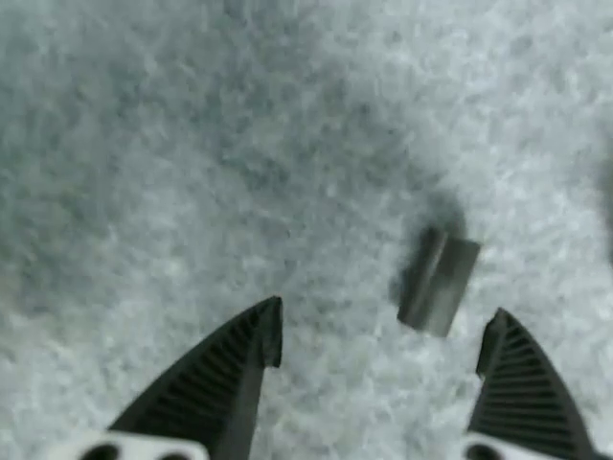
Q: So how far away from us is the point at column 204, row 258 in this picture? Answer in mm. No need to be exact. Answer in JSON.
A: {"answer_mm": 155}
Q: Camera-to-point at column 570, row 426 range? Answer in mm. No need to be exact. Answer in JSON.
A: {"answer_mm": 77}
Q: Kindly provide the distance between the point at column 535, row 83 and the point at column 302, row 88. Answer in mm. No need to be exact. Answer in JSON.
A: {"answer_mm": 78}
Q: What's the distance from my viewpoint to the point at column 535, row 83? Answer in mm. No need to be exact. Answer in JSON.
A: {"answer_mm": 145}
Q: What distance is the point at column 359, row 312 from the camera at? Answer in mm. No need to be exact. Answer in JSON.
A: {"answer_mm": 152}
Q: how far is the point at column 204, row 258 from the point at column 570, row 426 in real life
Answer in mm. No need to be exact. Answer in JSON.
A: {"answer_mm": 118}
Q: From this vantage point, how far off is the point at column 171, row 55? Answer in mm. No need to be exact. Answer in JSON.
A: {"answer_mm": 152}
